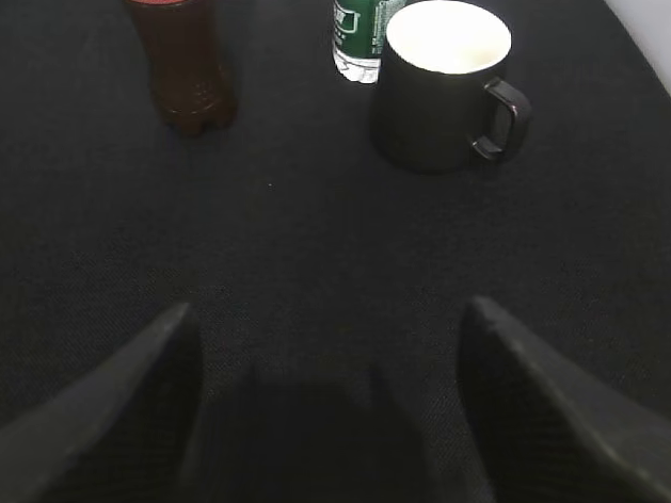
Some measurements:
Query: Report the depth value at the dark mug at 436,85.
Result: 33.2 cm
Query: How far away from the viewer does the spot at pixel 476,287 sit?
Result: 32.9 cm
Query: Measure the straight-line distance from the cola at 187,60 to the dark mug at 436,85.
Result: 16.5 cm
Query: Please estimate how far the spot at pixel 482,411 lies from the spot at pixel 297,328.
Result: 21.3 cm
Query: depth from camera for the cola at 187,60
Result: 34.6 cm
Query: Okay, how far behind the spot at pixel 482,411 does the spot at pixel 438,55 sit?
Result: 22.8 cm
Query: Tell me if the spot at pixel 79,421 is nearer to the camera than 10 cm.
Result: yep
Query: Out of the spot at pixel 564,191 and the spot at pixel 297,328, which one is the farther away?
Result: the spot at pixel 564,191
